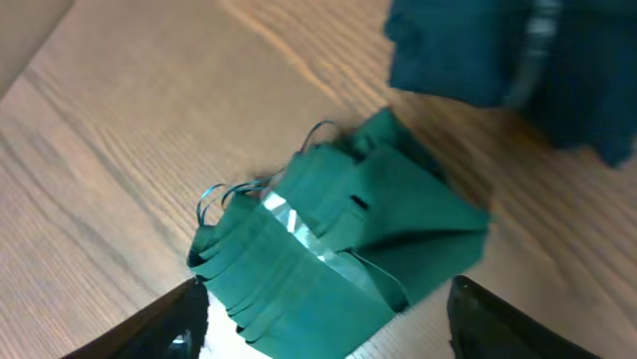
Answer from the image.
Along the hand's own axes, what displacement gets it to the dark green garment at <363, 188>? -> 2.7 centimetres to the right, then 2.2 centimetres down, then 10.9 centimetres forward
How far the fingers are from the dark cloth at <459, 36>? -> 20.1 centimetres
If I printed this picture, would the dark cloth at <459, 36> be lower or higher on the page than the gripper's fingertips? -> higher
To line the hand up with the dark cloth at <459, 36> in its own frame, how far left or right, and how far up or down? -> 9.4 centimetres to the right, then 6.4 centimetres up
